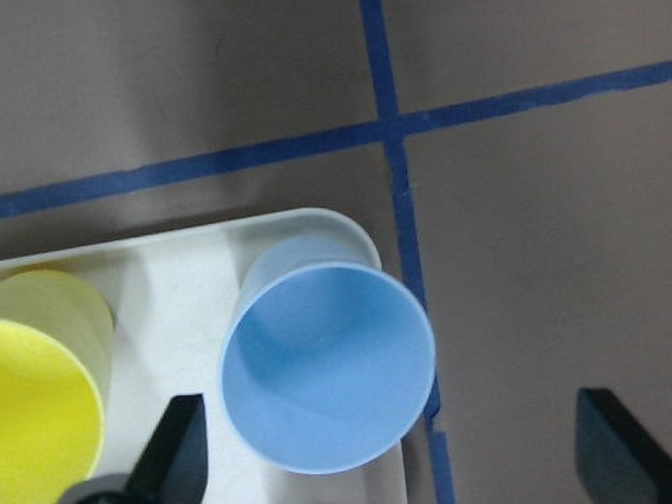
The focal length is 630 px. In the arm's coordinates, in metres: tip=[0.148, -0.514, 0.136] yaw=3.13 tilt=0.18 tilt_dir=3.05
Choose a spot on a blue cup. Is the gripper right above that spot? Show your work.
Blue cup: at (327, 360)
Going straight down, the gripper lands at: (314, 268)
Gap right in the image ≈ 0.003 m
Gap up in the image ≈ -0.038 m
Image right, in the arm's axes = (cos(yaw), sin(yaw)) = (cos(3.13), sin(3.13)) = (-1.000, 0.012)
Image up, in the arm's axes = (-sin(yaw), cos(yaw)) = (-0.012, -1.000)
Move = gap right · image right + gap up · image up = 0.003 · (-1.000, 0.012) + (-0.038) · (-0.012, -1.000) = (-0.003, 0.038) m
New position = tip + move = (0.148, -0.514) + (-0.003, 0.038) = (0.145, -0.476) m
Length of the move = √((-0.003)² + 0.038²) = 0.038 m
Lined up (within 0.02 m)? 0.038 ≥ 0.02, so no
